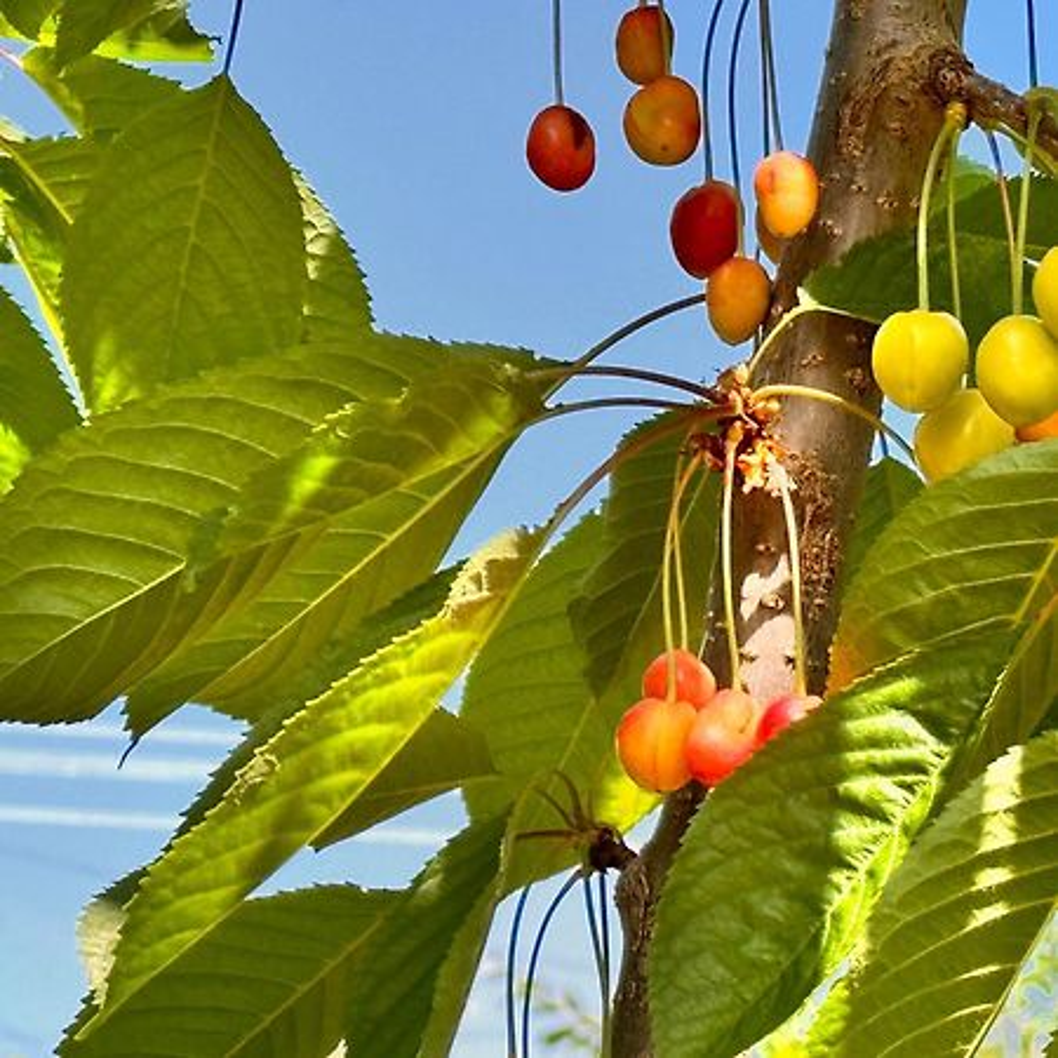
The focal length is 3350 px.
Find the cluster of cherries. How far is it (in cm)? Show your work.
Position in the image: (697, 725)
Opposite edges: (617, 739), (819, 701)
Apparent size = √((819 - 617)² + (739 - 701)²) = 206 px
True size ≈ 4.0 cm
Depth = focal length · true size / apparent size = 3350 · 4.0 / 206 = 65.0 cm
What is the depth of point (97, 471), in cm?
66.0
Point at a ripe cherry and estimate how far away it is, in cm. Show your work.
Position in the image: (960, 436)
Opposite edges: (918, 457), (995, 414)
Apparent size = √((995 - 918)² + (457 - 414)²) = 88 px
True size ≈ 1.7 cm
Depth = focal length · true size / apparent size = 3350 · 1.7 / 88 = 64.7 cm
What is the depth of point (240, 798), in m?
0.59
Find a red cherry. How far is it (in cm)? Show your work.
Position in the image: (706, 226)
Opposite edges: (694, 276), (718, 182)
Apparent size = √((718 - 694)² + (276 - 182)²) = 97 px
True size ≈ 2.2 cm
Depth = focal length · true size / apparent size = 3350 · 2.2 / 97 = 76.0 cm
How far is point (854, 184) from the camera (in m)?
0.73
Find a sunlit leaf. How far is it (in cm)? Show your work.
Position in the image: (184, 250)
Opposite edges: (109, 407), (240, 99)
Apparent size = √((240 - 109)² + (407 - 99)²) = 335 px
True size ≈ 7.8 cm
Depth = focal length · true size / apparent size = 3350 · 7.8 / 335 = 78.0 cm
